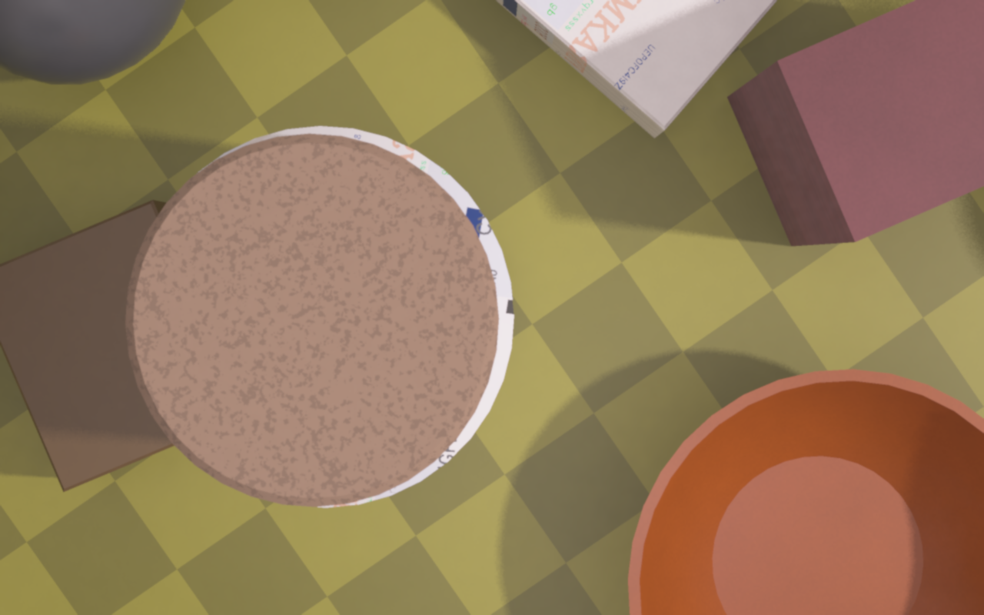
(1) Estimate the camera's range to the spot at (669, 572). Round it. Answer in a sentence.
Solution: Measured from the camera, the spot at (669, 572) is 40 centimetres away.
(2) Say which is nearer to the lens: the spot at (779, 101) or the jar seen at (320, 317). Answer in a sentence.
Solution: Comparing the spot at (779, 101) with the jar seen at (320, 317), the nearer to the camera is the jar seen at (320, 317).
(3) whether the spot at (169, 430) is farther from the viewer than the block seen at (871, 122)
(Y/N)
Solution: N
(4) Need the closer of the spot at (899, 432) and the spot at (457, 230) to the camera. Answer in a sentence.
Solution: Of the spot at (899, 432) and the spot at (457, 230), the camera is closer to the spot at (457, 230).
(5) What's the distance from my viewpoint to the spot at (373, 166)? Round it. Answer in a sentence.
Solution: In this image, the depth of the spot at (373, 166) is roughly 28 centimetres.
(6) What's the camera depth reading for the spot at (135, 28)? Round it. Answer in a sentence.
Solution: The camera's distance to the spot at (135, 28) comes out to 36 centimetres.
(7) Measure how far the jar seen at (320, 317) and the block seen at (871, 122) are from each other. Round it. Answer in a sentence.
Solution: Taking depth into account, the jar seen at (320, 317) and the block seen at (871, 122) are 14 centimetres apart.
